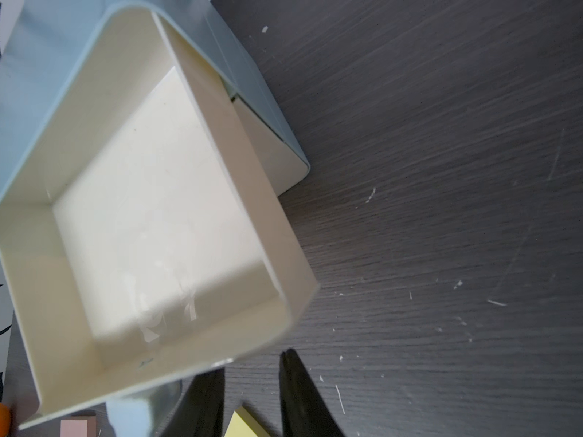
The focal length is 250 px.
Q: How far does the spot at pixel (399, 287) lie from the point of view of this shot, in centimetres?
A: 17.5 cm, roughly.
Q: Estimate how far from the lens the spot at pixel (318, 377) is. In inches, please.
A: Around 7.3 in.
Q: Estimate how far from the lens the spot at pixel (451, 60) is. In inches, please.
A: 7.4 in from the camera.
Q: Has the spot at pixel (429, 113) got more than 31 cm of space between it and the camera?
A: no
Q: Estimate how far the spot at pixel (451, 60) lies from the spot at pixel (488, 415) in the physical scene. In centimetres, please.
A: About 20.4 cm apart.
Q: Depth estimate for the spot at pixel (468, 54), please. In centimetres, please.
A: Estimated at 18.3 cm.
